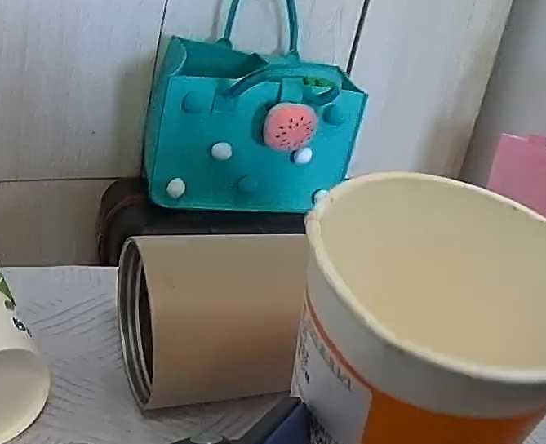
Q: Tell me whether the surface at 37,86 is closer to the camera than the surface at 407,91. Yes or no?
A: Yes.
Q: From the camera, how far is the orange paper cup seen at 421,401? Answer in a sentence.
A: Its depth is about 11.4 centimetres.
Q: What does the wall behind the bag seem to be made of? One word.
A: Wood
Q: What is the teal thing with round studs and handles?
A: It is a small teal handbag.
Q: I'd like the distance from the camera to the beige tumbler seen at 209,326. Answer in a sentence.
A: I'd estimate 24.1 centimetres.
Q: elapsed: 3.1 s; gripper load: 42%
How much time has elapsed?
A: 3.1 s
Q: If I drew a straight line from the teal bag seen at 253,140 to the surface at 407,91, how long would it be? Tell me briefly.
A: About 44.2 centimetres apart.
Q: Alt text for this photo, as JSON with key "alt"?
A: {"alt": "An open cup and a cylinder on its side on a table, with a small handbag behind them"}
